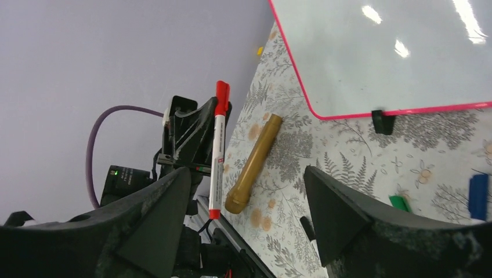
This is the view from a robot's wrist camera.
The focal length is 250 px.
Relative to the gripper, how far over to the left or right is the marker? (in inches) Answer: From here, 1.1 inches to the left.
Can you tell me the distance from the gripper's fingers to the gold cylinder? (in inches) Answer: Estimated at 15.4 inches.
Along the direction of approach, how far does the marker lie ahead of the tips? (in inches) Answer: That'd be 2.6 inches.
